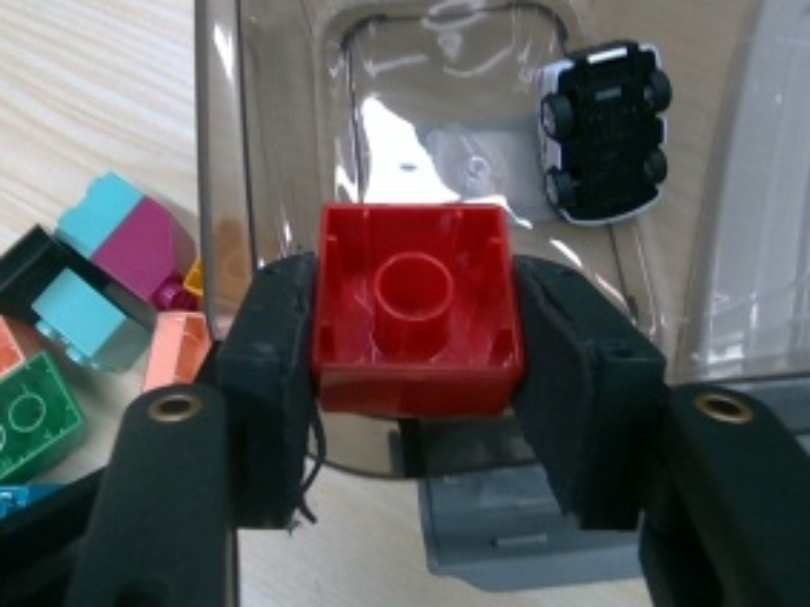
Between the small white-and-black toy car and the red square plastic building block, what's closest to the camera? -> The red square plastic building block.
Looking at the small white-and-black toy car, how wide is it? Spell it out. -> Two inches.
